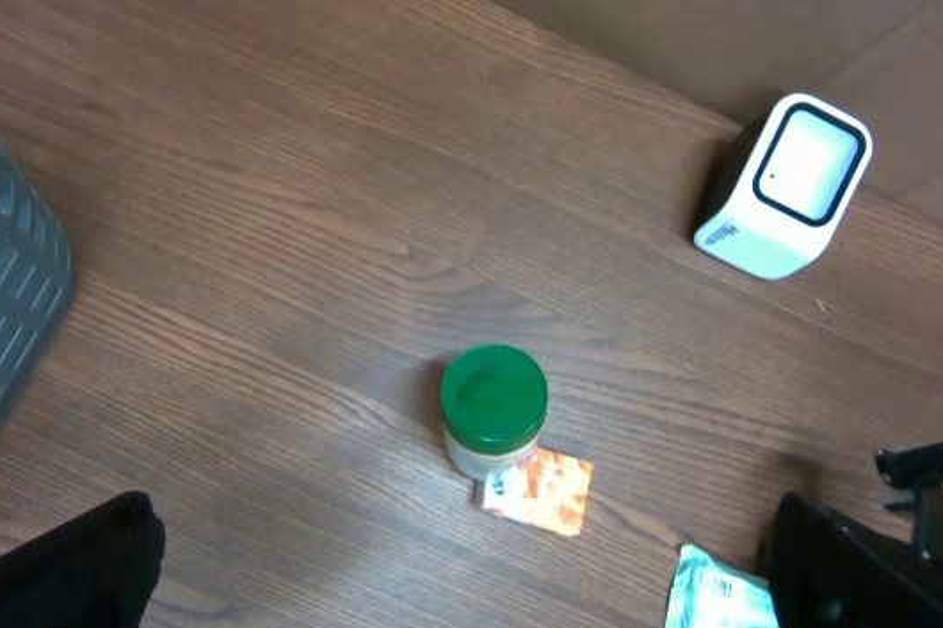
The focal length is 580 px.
1. Along the line the hand is pointing, how far ahead of the fingertips does the orange packet at column 534, row 495 lie?
about 239 millimeters
2. Left or right: where is the green-lidded jar at column 495, row 385 relative to the jaws?
right
3. Does the TCP fall short of the green-lidded jar at column 495, row 385 after 500 millimeters along its heading? Answer yes or no.
no
4. Horizontal alignment with the orange packet at column 534, row 495 requires moving which way, left or right?
right
